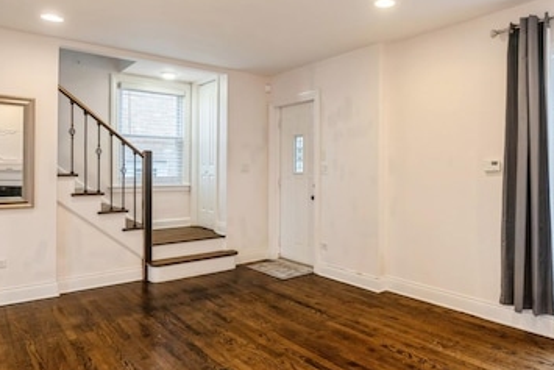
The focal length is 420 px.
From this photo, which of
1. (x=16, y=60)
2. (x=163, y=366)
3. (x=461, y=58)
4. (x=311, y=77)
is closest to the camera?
(x=163, y=366)

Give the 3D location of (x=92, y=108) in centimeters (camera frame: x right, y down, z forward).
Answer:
(-235, -103, 595)

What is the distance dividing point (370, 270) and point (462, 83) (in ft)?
7.01

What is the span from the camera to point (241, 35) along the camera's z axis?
4.20 meters

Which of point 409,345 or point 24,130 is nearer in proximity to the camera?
point 409,345

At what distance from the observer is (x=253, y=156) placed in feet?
19.5

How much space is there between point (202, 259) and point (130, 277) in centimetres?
78

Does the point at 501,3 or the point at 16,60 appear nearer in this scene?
the point at 501,3

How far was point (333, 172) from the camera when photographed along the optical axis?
4.93 metres

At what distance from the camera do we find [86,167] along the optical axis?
218 inches

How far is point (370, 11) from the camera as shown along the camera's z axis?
3405mm

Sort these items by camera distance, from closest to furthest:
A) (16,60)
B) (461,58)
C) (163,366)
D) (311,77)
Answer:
(163,366) < (461,58) < (16,60) < (311,77)

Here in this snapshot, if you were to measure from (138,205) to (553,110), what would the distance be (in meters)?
5.18

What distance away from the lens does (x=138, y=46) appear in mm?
4772

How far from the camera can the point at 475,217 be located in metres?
3.47

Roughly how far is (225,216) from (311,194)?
3.94 ft

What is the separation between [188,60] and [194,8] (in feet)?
5.80

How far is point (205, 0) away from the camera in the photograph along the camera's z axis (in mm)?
3385

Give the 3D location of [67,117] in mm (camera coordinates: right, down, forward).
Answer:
(-2564, -868, 5749)

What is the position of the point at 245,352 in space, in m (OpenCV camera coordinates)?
(-0.19, 1.16, 3.06)

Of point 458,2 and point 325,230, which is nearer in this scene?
point 458,2

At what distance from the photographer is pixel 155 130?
6532 mm

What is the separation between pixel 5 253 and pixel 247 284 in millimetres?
2275
